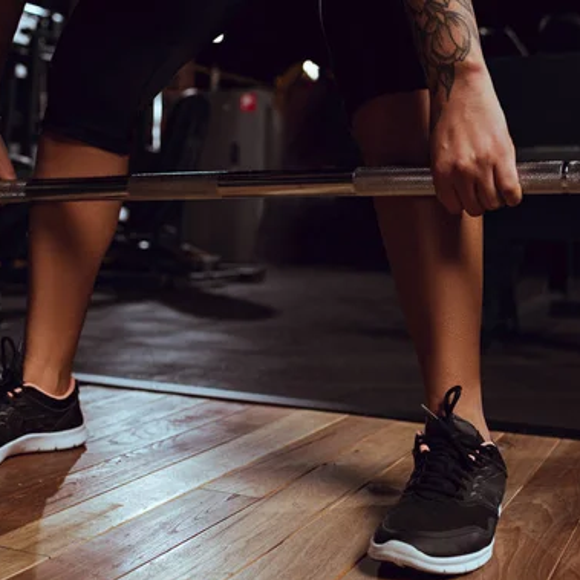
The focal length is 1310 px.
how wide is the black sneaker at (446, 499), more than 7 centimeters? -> yep
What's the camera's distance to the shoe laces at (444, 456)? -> 134 centimeters
